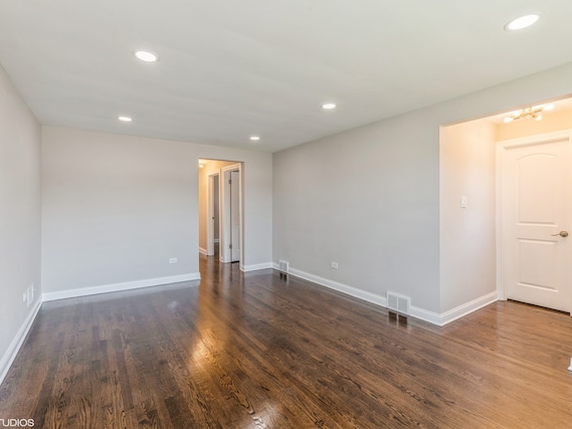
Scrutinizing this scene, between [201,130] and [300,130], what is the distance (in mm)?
1424

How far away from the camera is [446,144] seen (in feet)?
10.7

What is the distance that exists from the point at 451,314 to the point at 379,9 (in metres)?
3.16

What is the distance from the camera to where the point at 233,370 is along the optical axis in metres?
2.29

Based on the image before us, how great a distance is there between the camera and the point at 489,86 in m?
2.77

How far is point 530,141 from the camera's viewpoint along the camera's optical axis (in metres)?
3.76

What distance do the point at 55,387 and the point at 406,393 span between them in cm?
250

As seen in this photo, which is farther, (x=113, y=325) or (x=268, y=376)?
(x=113, y=325)

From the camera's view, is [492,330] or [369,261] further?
[369,261]

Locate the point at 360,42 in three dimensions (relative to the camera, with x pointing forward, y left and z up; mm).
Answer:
(1984, -499, 1161)

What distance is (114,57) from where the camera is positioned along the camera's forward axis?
6.86ft

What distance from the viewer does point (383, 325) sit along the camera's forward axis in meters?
3.23

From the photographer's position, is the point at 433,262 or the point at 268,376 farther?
the point at 433,262

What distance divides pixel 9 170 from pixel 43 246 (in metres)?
1.93

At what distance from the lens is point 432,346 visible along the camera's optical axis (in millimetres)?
2766

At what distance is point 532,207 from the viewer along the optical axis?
3.85m

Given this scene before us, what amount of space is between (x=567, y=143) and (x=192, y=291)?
17.0ft

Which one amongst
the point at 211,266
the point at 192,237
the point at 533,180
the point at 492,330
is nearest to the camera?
the point at 492,330

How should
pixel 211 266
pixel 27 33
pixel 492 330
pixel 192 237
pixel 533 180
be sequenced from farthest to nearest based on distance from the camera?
pixel 211 266
pixel 192 237
pixel 533 180
pixel 492 330
pixel 27 33

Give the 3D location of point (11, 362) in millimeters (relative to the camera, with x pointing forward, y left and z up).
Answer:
(2325, 2280, -1228)

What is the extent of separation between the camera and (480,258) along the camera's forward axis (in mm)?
3783

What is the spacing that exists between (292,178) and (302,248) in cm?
133

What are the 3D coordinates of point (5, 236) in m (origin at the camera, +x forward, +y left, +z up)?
(2.28, 2.29, -0.18)
